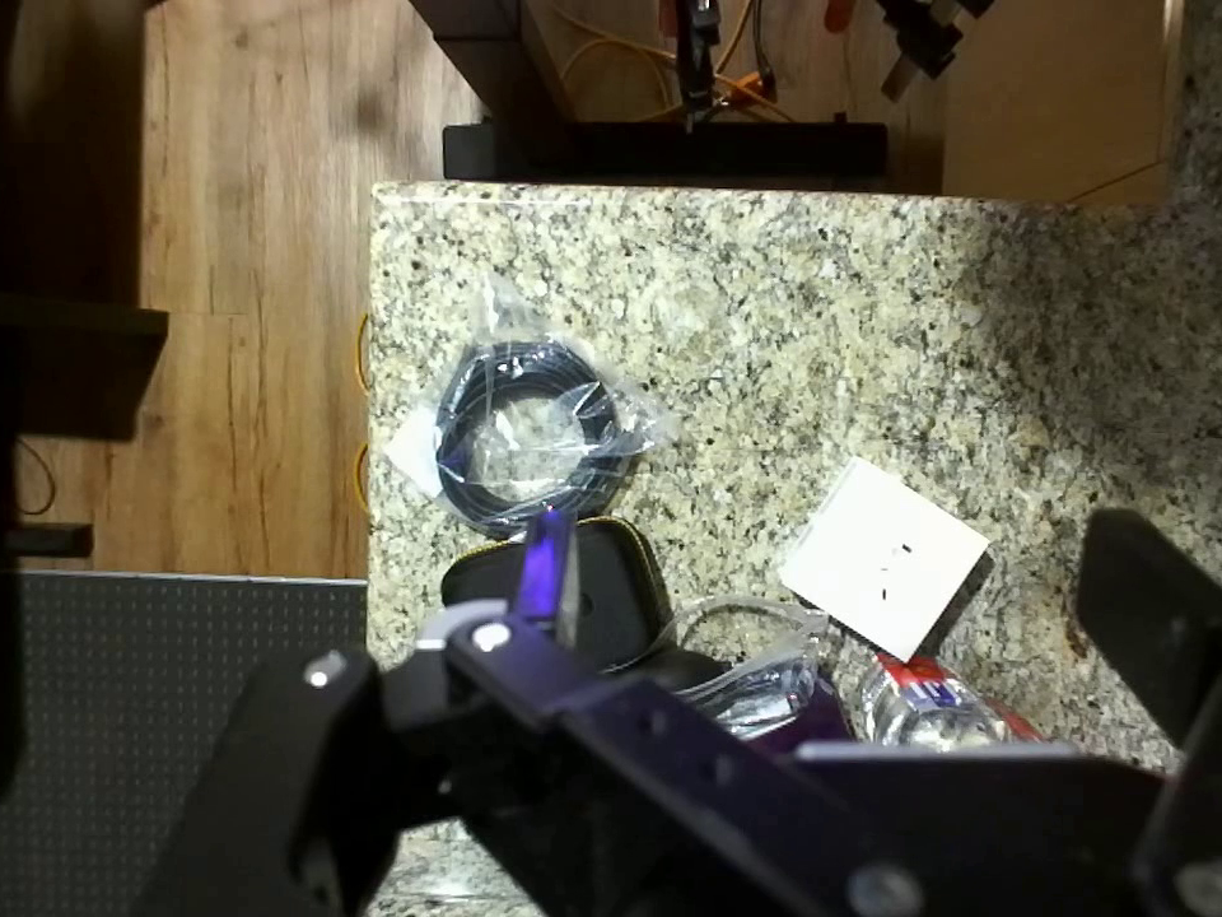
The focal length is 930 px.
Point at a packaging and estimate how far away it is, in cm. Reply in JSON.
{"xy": [522, 437], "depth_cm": 65.6}
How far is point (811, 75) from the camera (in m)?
1.451
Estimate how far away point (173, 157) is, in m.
1.527
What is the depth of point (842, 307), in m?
0.649
